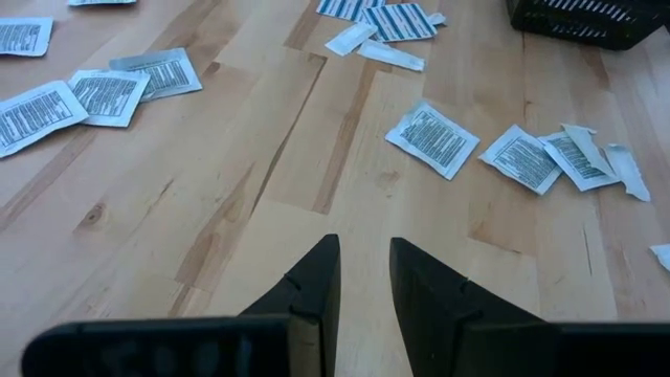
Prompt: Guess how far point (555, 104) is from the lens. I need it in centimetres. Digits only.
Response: 29.5

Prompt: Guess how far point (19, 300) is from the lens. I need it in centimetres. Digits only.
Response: 16.1

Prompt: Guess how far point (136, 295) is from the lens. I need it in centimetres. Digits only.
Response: 16.8

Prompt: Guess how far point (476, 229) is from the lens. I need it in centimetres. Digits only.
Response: 21.3

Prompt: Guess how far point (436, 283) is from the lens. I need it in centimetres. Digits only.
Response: 7.4

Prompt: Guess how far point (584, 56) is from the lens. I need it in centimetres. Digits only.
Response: 34.7

